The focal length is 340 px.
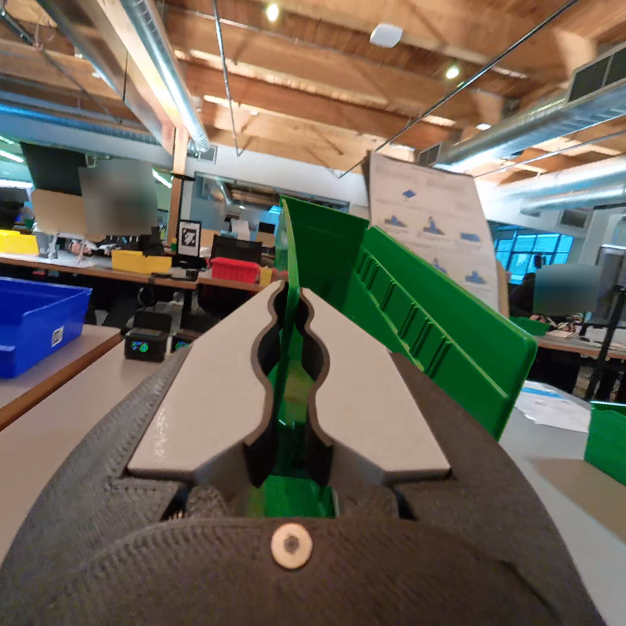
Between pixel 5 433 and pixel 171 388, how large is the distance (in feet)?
1.501

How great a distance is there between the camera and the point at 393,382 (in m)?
0.086

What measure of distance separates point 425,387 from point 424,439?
0.016 meters

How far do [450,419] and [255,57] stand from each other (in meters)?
5.040

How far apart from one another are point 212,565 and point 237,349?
0.176 ft

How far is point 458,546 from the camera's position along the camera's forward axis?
2.02 inches

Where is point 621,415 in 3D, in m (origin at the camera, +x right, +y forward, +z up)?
(0.479, 0.551, -0.160)

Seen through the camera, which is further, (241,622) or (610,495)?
(610,495)

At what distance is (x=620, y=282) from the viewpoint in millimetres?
1423

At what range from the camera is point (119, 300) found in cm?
187.8

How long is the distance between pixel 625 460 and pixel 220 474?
714 millimetres

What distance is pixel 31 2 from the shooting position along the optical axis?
12.109 ft

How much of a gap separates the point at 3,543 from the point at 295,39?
5064 mm

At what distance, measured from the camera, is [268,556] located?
4.9 centimetres

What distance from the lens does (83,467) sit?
62 millimetres

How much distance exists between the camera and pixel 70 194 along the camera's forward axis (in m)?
1.681

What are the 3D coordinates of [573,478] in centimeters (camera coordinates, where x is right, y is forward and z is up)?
(39.4, 53.1, -25.3)

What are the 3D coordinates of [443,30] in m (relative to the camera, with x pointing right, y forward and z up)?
(1.177, 3.174, 2.580)

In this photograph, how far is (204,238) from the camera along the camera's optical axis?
339.7cm

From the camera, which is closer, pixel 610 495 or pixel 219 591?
pixel 219 591
